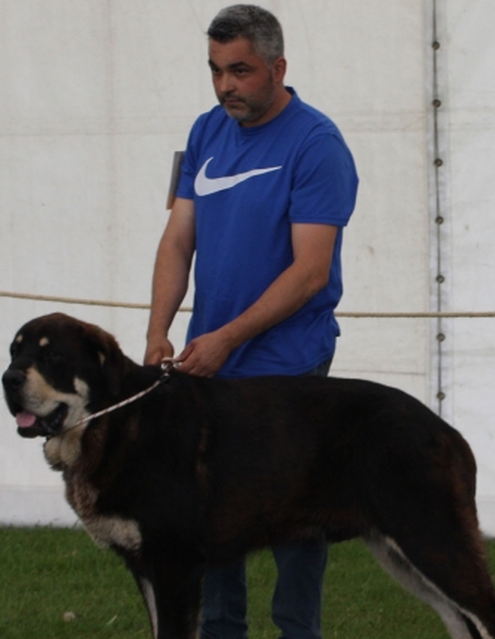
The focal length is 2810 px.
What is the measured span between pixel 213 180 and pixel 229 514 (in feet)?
4.28

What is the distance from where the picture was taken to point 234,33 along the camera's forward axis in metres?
9.17

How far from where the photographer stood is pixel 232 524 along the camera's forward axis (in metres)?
8.89

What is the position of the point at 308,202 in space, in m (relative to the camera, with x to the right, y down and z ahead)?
(0.20, -0.38, 9.22)

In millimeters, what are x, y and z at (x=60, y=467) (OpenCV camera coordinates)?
(-588, 465, 8842)

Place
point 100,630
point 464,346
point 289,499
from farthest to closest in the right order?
1. point 464,346
2. point 100,630
3. point 289,499

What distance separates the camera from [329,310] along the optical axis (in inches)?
381

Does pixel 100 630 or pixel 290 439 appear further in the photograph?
pixel 100 630

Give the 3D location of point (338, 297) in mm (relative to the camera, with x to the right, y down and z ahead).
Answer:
(315, -77, 9701)

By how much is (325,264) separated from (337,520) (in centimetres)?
86

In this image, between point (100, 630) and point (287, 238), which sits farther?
point (100, 630)

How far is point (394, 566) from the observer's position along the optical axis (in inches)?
374

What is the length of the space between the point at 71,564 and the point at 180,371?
4540mm

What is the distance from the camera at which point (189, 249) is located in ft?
33.3

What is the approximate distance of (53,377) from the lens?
8.51 metres

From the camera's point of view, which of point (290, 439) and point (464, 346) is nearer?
point (290, 439)

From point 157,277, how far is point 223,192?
66 centimetres

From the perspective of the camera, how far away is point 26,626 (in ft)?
37.8

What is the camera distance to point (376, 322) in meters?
14.0

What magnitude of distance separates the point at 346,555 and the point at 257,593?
4.19 feet

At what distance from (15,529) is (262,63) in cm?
586

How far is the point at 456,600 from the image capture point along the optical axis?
8.73 metres

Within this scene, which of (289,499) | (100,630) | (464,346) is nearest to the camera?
(289,499)
